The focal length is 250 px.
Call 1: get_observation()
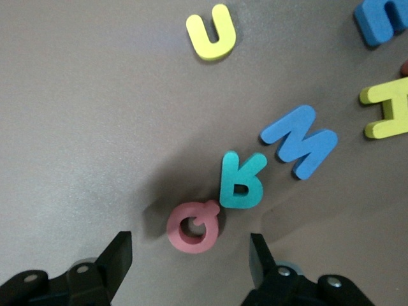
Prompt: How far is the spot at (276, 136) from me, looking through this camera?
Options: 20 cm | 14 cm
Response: 14 cm

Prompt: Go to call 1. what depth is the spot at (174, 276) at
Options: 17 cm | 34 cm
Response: 17 cm

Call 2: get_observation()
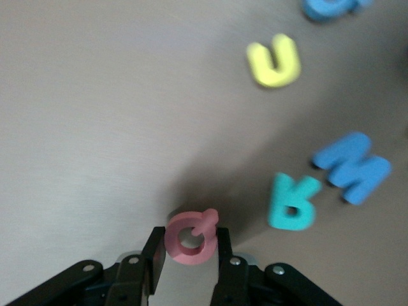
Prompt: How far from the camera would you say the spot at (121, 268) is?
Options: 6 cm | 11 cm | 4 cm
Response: 11 cm

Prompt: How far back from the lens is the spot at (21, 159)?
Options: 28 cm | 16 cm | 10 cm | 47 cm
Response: 16 cm

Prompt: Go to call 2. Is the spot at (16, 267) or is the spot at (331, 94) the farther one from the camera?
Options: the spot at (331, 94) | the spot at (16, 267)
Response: the spot at (16, 267)

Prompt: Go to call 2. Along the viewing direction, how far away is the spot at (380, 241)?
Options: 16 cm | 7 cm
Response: 16 cm

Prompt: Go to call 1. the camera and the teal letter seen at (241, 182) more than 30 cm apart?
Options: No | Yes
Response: No

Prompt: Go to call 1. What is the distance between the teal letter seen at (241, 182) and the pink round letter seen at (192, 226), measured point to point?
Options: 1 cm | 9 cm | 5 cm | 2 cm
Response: 5 cm

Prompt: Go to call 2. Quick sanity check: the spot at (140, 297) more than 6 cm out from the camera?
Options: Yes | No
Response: Yes

